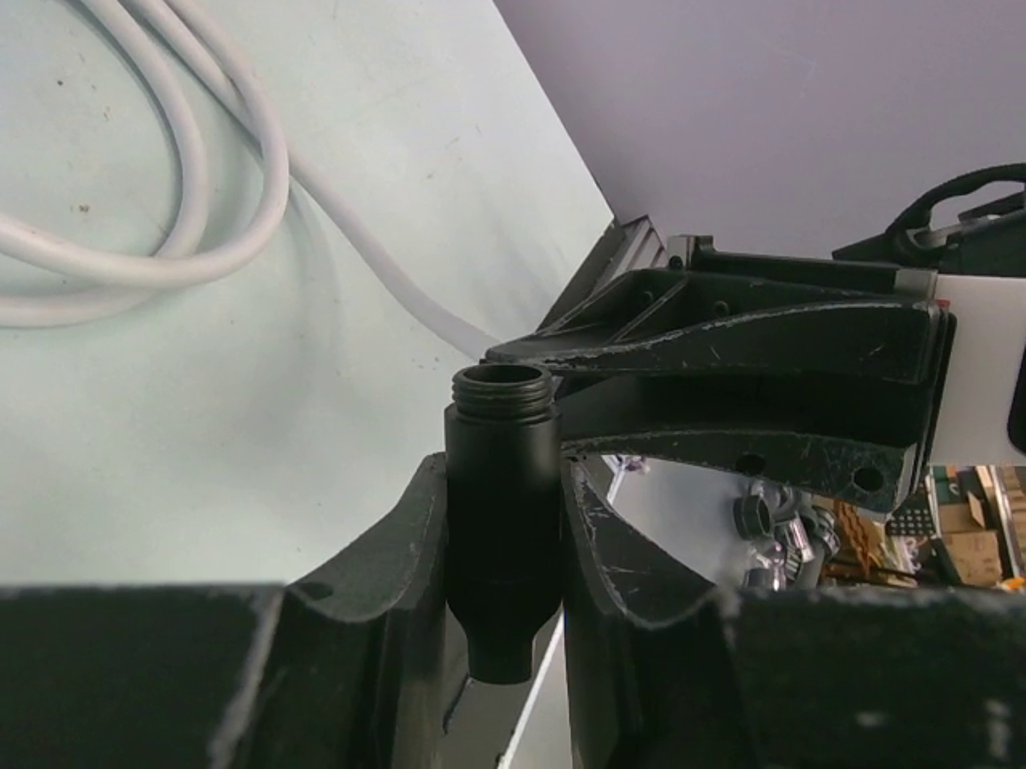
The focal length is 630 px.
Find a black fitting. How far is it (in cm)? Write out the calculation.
Pixel: (504, 460)
Edge pixels: (503, 366), (503, 683)
Size in pixels = 683 - 366 = 317 px
True size ≈ 6.5 cm
Distance = focal length · true size / size in pixels = 630 · 6.5 / 317 = 12.9 cm
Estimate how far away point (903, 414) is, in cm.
18.0
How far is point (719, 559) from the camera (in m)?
0.75
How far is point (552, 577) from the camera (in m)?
0.13
